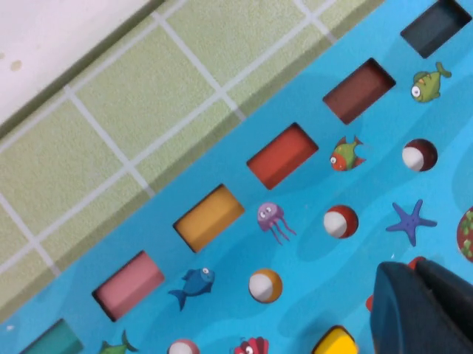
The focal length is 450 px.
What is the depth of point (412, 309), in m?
0.088
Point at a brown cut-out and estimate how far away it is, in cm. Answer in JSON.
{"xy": [368, 82], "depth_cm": 17.2}
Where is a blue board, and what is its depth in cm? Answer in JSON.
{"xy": [326, 272], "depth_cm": 16.1}
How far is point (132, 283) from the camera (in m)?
0.168
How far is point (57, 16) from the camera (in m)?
0.182
